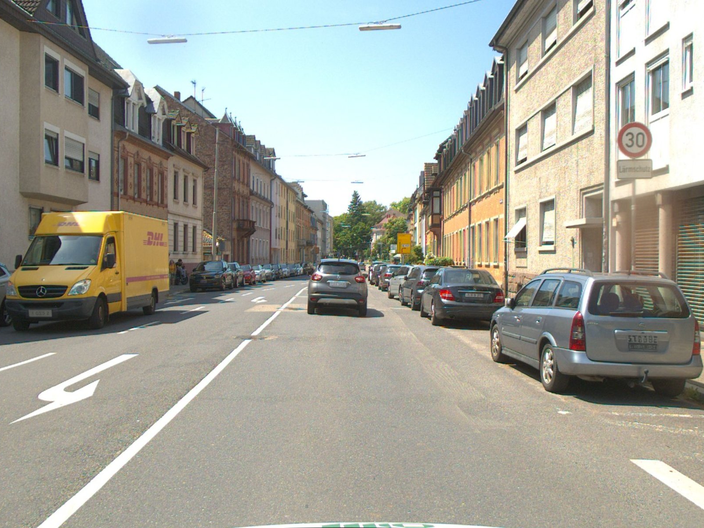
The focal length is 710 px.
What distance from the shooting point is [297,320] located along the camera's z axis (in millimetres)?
17886

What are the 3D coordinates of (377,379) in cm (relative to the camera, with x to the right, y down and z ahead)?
(33, 144, 925)

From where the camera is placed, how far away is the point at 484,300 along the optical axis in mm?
17123

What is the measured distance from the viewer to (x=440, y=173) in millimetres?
60005

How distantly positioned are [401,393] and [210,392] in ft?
7.40

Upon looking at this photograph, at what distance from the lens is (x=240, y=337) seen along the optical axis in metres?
13.9

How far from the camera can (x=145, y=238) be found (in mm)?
19458

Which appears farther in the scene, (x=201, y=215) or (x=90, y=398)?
(x=201, y=215)

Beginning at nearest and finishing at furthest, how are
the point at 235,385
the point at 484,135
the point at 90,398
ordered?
1. the point at 90,398
2. the point at 235,385
3. the point at 484,135

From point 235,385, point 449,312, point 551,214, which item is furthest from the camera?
point 551,214

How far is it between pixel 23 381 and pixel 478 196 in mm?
30231

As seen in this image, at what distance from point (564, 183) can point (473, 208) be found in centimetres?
1731

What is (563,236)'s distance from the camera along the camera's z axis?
851 inches

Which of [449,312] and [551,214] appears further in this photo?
[551,214]

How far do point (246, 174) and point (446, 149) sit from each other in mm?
23640

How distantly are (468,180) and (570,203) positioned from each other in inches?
823

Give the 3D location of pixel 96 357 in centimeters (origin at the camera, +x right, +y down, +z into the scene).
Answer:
(-406, 142, 1121)

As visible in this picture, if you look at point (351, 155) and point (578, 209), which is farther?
point (351, 155)

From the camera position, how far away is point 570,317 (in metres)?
8.53

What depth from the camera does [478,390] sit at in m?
8.84

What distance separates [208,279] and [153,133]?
980cm

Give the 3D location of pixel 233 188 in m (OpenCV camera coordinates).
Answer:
(-10.80, -6.53, 64.51)

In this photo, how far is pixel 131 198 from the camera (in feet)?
124
